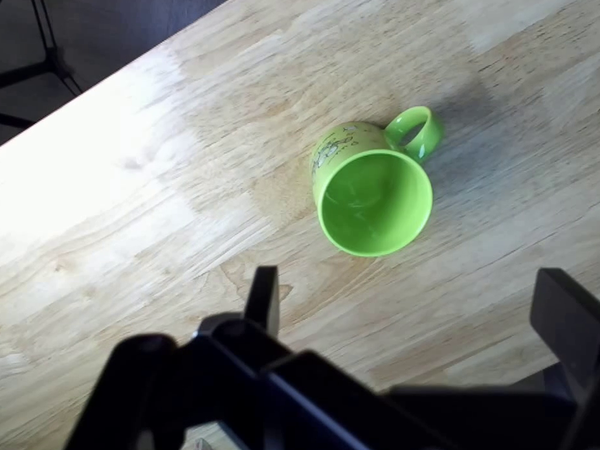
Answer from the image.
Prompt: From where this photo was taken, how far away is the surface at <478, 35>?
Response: roughly 39.1 cm

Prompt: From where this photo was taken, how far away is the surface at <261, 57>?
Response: roughly 38.9 cm

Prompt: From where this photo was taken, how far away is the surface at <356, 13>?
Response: roughly 37.9 cm

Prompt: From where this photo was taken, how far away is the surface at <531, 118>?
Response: roughly 42.4 cm

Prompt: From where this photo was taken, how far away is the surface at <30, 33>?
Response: roughly 100.2 cm

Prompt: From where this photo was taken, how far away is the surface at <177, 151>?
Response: roughly 41.8 cm

